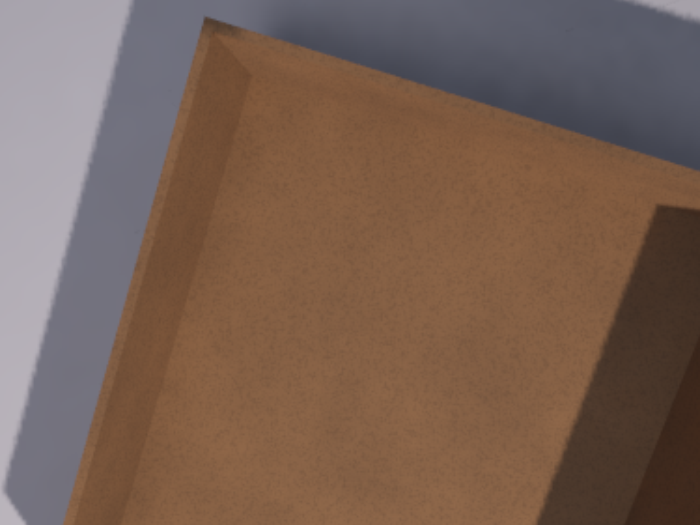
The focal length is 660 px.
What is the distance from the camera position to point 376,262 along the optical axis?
0.963ft

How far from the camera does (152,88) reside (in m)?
0.302

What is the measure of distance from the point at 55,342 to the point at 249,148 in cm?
13.1

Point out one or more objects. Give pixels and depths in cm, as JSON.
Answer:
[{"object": "bin", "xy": [415, 408], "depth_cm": 29.4}]

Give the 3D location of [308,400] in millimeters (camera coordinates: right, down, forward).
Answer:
(-19, 64, 298)

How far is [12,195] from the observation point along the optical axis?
308 mm

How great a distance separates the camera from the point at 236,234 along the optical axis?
11.72 inches

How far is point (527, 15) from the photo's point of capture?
0.946 ft

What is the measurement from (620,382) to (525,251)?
7.2cm

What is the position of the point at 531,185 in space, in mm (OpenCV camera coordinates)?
(78, -33, 287)

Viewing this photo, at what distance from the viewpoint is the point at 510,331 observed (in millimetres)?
290

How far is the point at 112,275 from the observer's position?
0.306 m

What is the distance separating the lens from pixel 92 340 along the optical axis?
1.010ft
